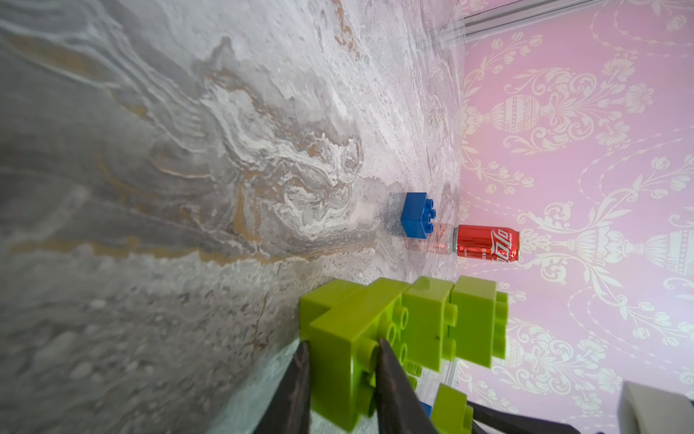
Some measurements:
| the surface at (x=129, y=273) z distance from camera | 6.1 centimeters. |
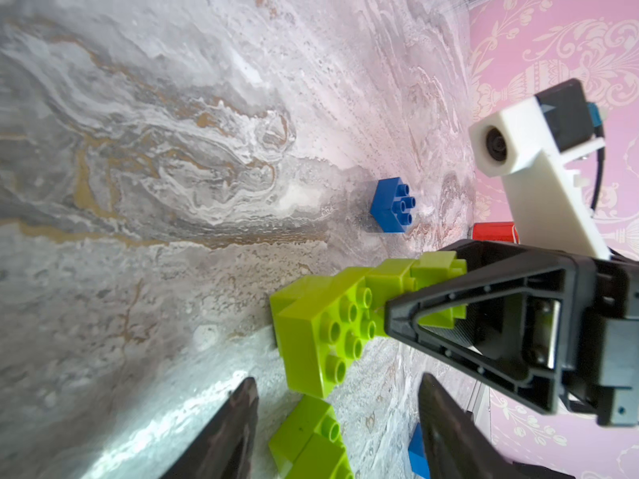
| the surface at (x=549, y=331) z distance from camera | 10.9 centimeters. |
